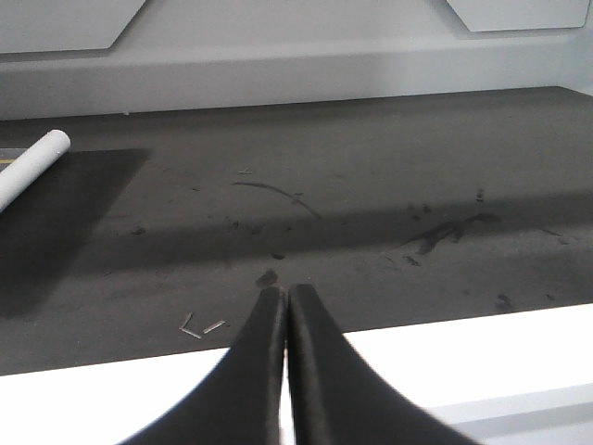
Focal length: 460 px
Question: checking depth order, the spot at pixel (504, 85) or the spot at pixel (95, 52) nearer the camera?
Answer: Pretty sure it's the spot at pixel (95, 52).

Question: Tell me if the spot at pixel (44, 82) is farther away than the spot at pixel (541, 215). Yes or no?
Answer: yes

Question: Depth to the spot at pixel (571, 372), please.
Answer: Its depth is about 0.289 metres.

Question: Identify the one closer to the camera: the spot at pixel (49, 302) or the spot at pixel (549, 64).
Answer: Pretty sure it's the spot at pixel (49, 302).

